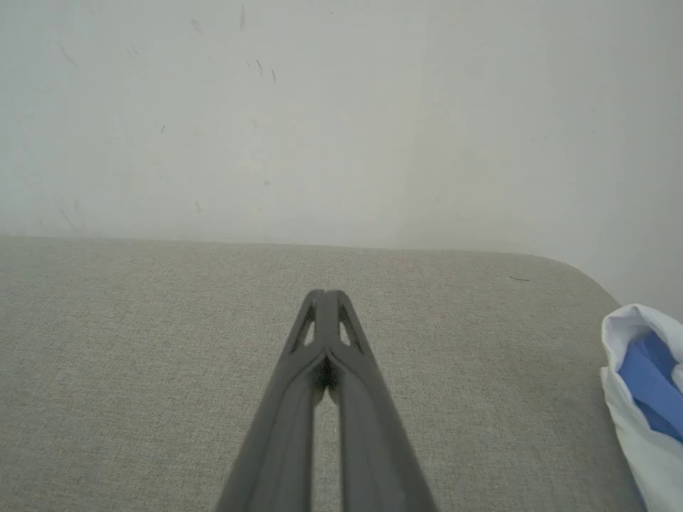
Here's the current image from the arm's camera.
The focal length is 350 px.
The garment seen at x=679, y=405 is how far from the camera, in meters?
0.17 meters
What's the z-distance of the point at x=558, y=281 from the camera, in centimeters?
40 centimeters
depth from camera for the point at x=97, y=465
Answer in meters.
0.20 meters
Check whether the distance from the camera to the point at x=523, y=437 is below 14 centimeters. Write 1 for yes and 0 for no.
0
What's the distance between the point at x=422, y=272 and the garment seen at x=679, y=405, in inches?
10 inches
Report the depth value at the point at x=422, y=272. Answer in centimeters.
40 centimeters
